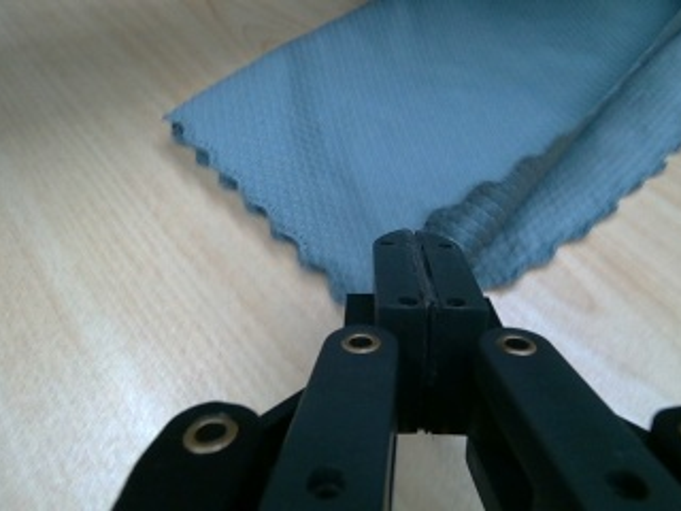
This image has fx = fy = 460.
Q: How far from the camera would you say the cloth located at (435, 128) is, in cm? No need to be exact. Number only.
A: 15
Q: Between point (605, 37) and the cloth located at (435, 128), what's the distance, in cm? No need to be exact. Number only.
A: 9
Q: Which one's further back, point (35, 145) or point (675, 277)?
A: point (35, 145)
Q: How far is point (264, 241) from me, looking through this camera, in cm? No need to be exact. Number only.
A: 13
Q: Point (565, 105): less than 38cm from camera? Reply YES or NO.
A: YES
